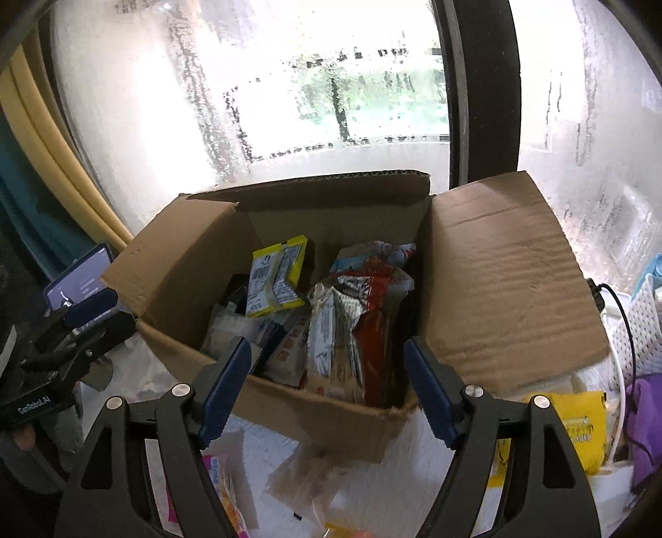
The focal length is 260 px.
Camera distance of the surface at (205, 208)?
0.341 m.
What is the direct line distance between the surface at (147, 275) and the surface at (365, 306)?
0.253 m.
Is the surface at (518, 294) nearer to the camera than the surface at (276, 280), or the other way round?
The surface at (518, 294).
